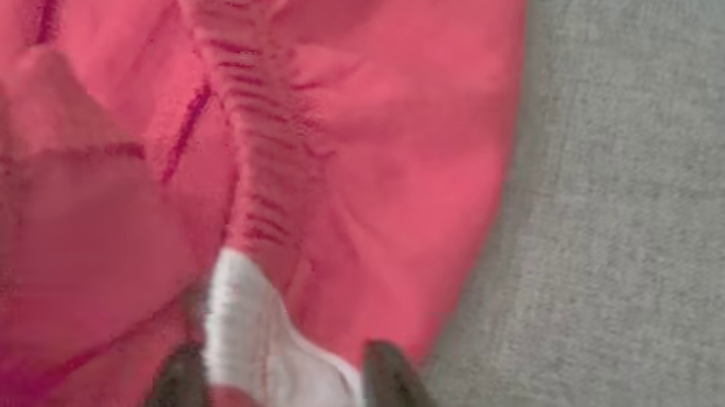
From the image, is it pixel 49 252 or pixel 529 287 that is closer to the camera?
pixel 49 252

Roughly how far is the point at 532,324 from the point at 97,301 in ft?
0.243

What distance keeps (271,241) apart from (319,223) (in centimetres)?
1.1

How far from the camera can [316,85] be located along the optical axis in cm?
13.3

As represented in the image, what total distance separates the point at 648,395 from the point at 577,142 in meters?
0.050

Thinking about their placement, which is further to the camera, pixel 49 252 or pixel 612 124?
pixel 612 124

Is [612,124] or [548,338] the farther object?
[612,124]

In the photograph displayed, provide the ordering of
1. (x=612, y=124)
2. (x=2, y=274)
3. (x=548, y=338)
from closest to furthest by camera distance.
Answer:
1. (x=2, y=274)
2. (x=548, y=338)
3. (x=612, y=124)

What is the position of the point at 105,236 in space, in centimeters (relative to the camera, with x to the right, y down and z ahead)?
(-3.9, 0.5, 9.9)

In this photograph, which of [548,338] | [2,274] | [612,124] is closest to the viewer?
[2,274]

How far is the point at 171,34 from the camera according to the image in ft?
0.443

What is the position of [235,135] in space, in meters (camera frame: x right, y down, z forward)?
(-0.023, -0.012, 0.121)

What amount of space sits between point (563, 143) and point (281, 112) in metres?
0.055

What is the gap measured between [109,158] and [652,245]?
3.72 inches

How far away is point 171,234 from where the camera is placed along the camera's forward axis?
0.356 ft

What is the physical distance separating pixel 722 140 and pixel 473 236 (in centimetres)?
5.1

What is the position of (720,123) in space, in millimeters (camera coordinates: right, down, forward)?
(68, -15, 138)

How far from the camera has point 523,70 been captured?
0.476 ft

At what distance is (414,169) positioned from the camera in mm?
130

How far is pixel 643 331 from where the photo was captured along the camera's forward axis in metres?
0.118

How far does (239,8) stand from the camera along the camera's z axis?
13.0 cm

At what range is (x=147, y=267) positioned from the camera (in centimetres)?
10.6

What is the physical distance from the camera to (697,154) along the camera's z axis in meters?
0.135
